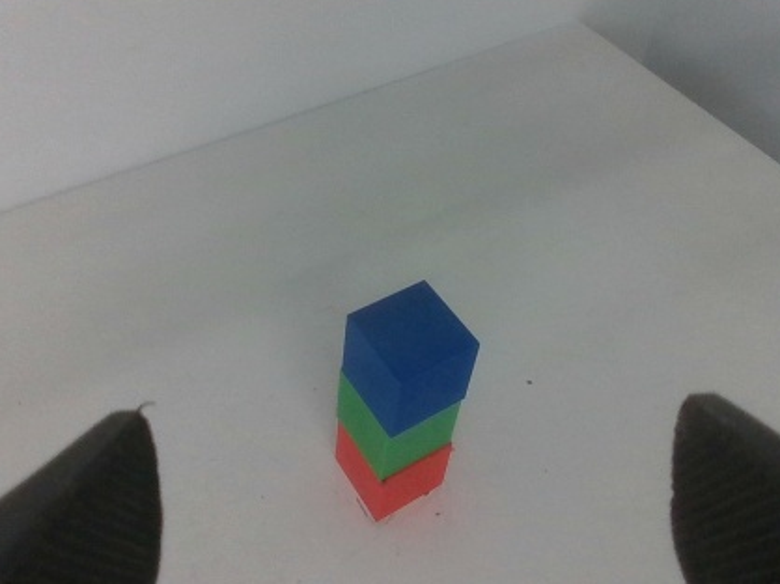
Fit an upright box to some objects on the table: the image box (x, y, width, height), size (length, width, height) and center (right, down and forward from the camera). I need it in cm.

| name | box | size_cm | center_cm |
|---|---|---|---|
| red cube | [336, 424, 117, 97] | [6.7, 3.6, 4.1] | [-0.2, 11.2, 51.0] |

